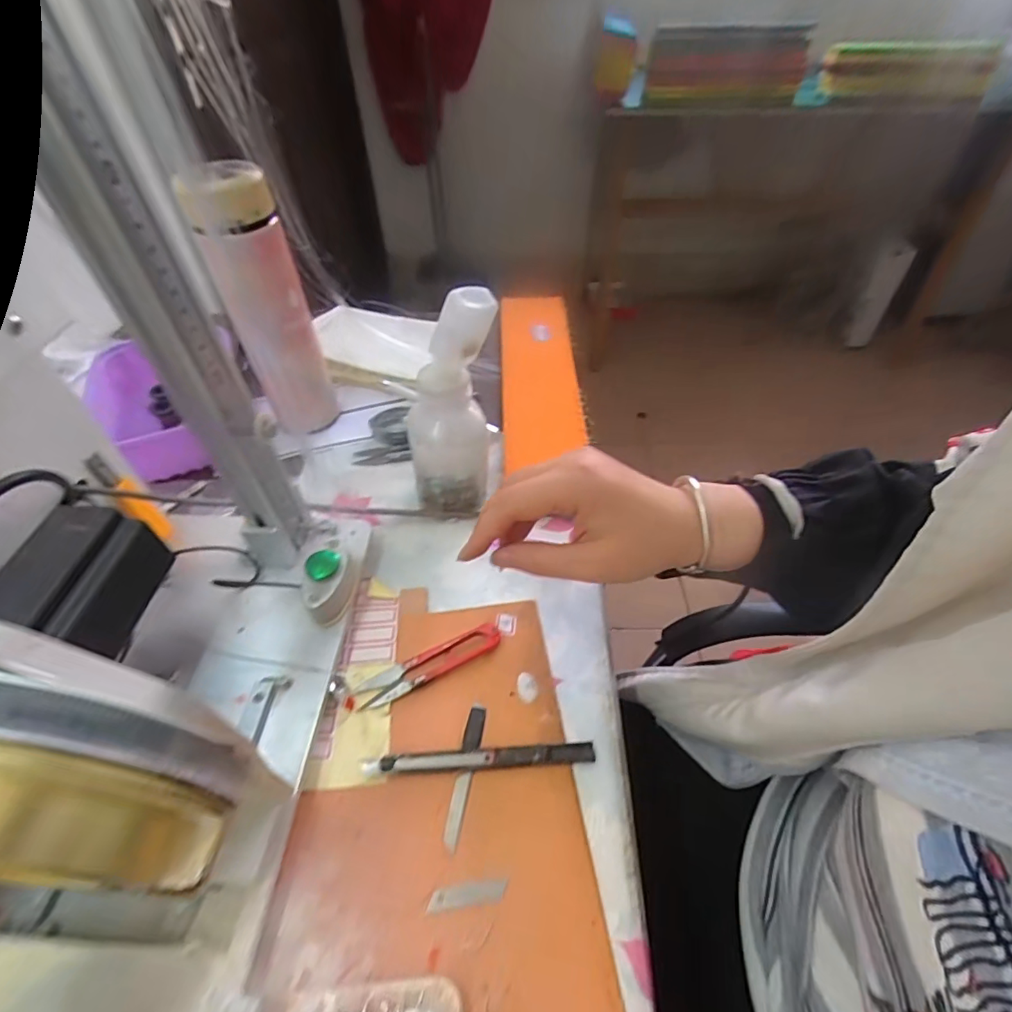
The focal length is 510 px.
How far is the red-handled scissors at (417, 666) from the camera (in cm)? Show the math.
Edge pixels: (349, 708), (500, 629)
Real span across the view: about 11.5 cm
Span in pixels = sqrt((500 - 349)^2 + (708 - 629)^2) = 170 px
Distance from the camera = focal length * real span / span in pixels = 510 * 11.5 / 170 = 34.5 cm
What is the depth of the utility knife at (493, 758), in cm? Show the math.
Edge pixels: (364, 768), (595, 752)
Real span across the view: about 13.9 cm
Span in pixels = sqrt((595 - 364)^2 + (768 - 752)^2) = 232 px
Distance from the camera = focal length * real span / span in pixels = 510 * 13.9 / 232 = 30.6 cm
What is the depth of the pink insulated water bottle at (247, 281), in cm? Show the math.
Edge pixels: (210, 162), (324, 429)
Real span across the view: about 25.2 cm
Span in pixels = sqrt((324 - 210)^2 + (429 - 162)^2) = 290 px
Distance from the camera = focal length * real span / span in pixels = 510 * 25.2 / 290 = 44.3 cm
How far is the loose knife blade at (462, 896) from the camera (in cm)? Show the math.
Edge pixels: (429, 901), (506, 889)
Real span across the view: about 4.1 cm
Span in pixels = sqrt((506 - 429)^2 + (901 - 889)^2) = 78 px
Distance from the camera = focal length * real span / span in pixels = 510 * 4.1 / 78 = 26.8 cm
